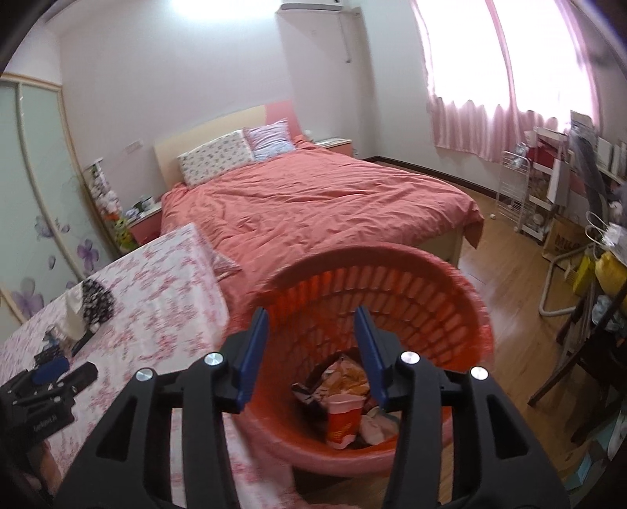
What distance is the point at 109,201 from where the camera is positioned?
5.559ft

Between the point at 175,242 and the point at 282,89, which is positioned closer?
the point at 175,242

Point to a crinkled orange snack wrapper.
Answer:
(345, 376)

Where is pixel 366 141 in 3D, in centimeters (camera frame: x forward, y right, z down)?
(292.8, 72.5, -154.6)

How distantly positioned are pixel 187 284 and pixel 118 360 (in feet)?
0.51

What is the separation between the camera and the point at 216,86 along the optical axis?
1.85 meters

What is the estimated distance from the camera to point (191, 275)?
1.092ft

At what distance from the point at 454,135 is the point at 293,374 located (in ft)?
8.28

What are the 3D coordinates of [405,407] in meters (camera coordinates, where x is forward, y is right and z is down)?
(0.059, 0.029, 0.047)

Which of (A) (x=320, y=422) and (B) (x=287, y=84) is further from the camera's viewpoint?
(B) (x=287, y=84)

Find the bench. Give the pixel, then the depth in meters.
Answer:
[165, 282], 0.334 meters

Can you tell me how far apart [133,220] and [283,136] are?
66.30 inches

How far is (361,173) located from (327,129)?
1.65 m

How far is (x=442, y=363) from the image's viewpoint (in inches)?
10.45

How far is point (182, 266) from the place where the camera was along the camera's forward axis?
36.2 centimetres

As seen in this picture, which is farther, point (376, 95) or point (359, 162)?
point (376, 95)

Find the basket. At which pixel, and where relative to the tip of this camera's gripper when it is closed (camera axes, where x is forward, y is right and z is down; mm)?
(431,282), offset (151, 151, -3)

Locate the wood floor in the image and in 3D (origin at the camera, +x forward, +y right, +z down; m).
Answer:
(510,325), at (0.839, 0.960, 0.338)

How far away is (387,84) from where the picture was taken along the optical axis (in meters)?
2.29

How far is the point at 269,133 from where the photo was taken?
218.1 centimetres

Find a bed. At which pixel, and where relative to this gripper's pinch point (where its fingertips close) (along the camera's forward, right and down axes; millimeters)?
[314,204], offset (985, 8, -280)

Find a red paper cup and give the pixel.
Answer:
[343,419]

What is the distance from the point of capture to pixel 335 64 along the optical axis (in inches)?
88.29
